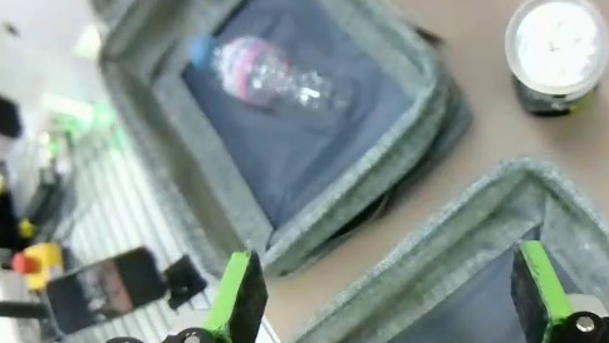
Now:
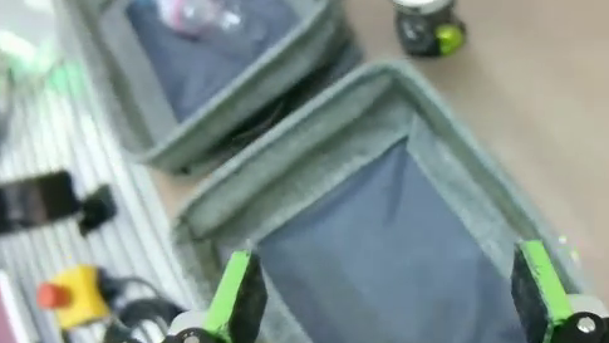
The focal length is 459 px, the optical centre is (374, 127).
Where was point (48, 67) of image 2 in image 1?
[109, 124]
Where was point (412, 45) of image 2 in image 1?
[534, 106]
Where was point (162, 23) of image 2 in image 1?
[227, 92]
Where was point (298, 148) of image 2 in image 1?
[417, 265]
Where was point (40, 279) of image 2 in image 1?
out of view
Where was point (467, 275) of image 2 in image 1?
out of view
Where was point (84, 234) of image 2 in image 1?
[172, 305]
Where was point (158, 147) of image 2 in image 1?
hidden
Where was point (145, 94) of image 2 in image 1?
[219, 179]
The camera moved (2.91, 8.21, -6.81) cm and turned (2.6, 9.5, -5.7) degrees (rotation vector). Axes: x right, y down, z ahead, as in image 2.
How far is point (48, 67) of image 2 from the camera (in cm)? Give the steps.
Match in image 1: (109, 124)
Lens distortion: too large to triangulate
Depth ≈ 68.1 cm
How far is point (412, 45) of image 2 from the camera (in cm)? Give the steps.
Match in image 1: (534, 106)
Lens distortion: too large to triangulate
Depth ≈ 40.3 cm
